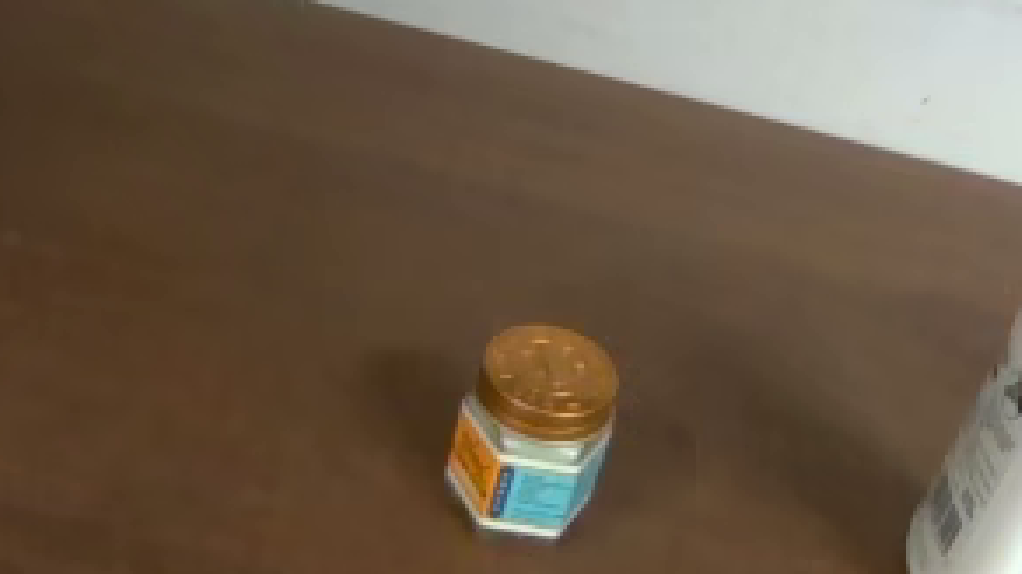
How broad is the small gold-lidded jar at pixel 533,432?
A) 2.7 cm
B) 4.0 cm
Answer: B
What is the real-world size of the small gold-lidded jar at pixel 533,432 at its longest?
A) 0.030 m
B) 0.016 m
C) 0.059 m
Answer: C
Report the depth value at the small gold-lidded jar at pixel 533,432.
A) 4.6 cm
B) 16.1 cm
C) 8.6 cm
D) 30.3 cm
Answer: D
